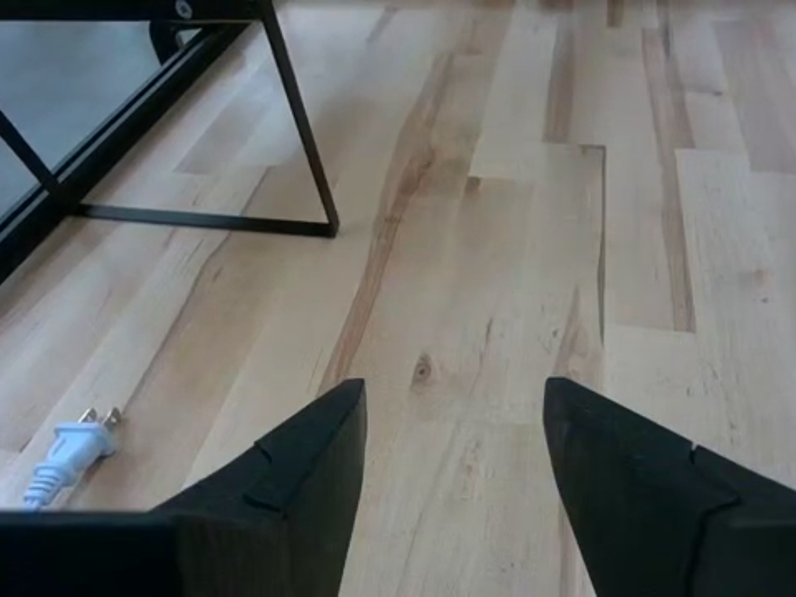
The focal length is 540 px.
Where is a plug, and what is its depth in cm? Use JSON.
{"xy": [75, 448], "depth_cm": 23.2}
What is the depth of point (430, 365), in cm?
26.3
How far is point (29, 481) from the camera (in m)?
0.24
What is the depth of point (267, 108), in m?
0.44
